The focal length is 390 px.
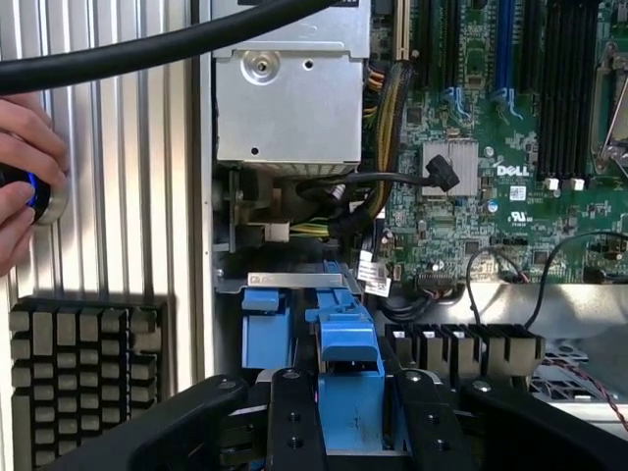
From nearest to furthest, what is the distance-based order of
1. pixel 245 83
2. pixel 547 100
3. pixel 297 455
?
1. pixel 297 455
2. pixel 245 83
3. pixel 547 100

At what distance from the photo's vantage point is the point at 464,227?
320 mm

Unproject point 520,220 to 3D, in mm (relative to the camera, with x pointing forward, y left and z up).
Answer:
(320, -173, 16)

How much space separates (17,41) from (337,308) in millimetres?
362

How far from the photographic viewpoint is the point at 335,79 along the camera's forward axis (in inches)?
6.42

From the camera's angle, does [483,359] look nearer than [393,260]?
Yes

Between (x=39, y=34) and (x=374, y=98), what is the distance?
285 millimetres

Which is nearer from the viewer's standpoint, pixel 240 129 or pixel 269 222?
pixel 240 129

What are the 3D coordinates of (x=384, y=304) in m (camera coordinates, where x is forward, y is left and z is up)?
(0.315, -0.057, -0.053)

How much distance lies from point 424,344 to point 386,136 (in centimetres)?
13.6

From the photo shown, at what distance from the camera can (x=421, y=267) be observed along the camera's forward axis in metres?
0.323

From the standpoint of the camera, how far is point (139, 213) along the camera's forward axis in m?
0.337

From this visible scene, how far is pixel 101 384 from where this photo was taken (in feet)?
1.042

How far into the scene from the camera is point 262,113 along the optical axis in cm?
16.5

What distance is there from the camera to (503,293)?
1.102ft

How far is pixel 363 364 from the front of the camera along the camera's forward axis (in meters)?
0.121

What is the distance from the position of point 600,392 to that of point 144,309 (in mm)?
349

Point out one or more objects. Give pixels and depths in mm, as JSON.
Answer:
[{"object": "disk", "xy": [349, 344], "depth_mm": 118}]
